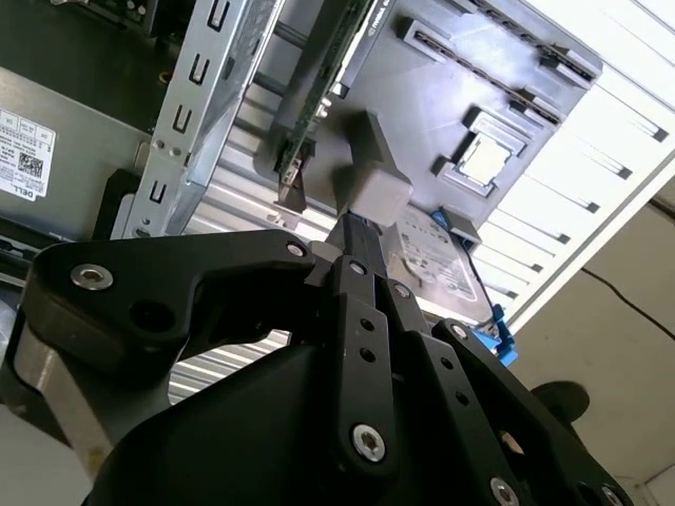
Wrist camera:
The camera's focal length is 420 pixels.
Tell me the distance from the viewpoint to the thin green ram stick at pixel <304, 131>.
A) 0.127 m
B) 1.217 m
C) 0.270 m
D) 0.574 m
C
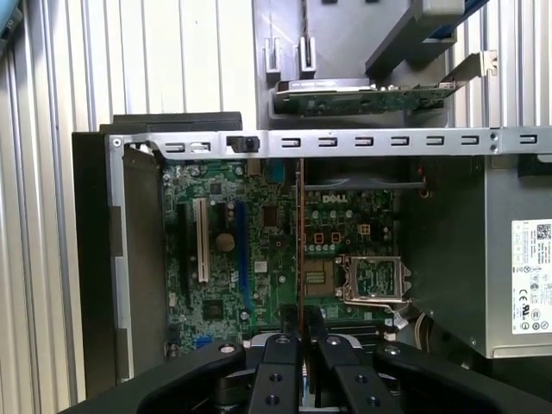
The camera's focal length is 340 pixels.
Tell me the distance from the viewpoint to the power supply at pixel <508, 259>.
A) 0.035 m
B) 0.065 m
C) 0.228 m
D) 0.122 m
C
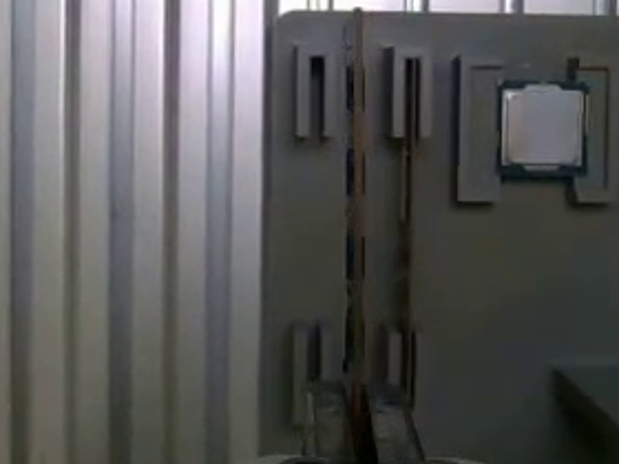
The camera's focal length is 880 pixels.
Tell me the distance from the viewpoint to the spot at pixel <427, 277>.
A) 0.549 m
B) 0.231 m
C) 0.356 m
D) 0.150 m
C
